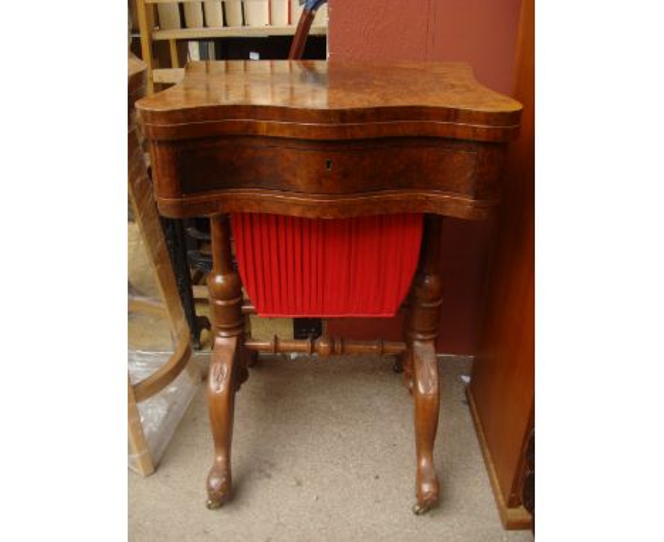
Please report the distance between the lens and the red pleated fabric work bag at pixel (327, 263). Report lengths in metres.
The red pleated fabric work bag at pixel (327, 263) is at a depth of 1.44 m.
Say the depth of the pale wooden furniture at pixel (162, 281). Report lengths in metres.
The distance from the camera to the pale wooden furniture at pixel (162, 281) is 1.65 m.
Say which is nearer to the lens: the spot at (372, 31) or the table drawer front at pixel (327, 166).
Out of the spot at (372, 31) and the table drawer front at pixel (327, 166), closest to the camera is the table drawer front at pixel (327, 166).
What's the distance from my viewpoint to the spot at (368, 13)? Report lengths in metres.
The spot at (368, 13) has a depth from the camera of 1.59 m.
Report the depth value at the spot at (440, 17). Report lengths in metres.
The range from the camera to the spot at (440, 17) is 1.59 m.
What distance separates the spot at (217, 406) from the camera? Report lengths in metres.
In this image, the depth of the spot at (217, 406) is roughly 1.51 m.
Estimate the distance that separates the table drawer front at pixel (327, 166) and the red pleated fabric work bag at pixel (327, 263). Report lengths in metres.
Taking depth into account, the table drawer front at pixel (327, 166) and the red pleated fabric work bag at pixel (327, 263) are 0.23 m apart.
Taking depth into account, what's the distance between the pale wooden furniture at pixel (162, 281) and the spot at (368, 13)? Report lengths in metres.
From the pale wooden furniture at pixel (162, 281) to the spot at (368, 13) it is 0.65 m.
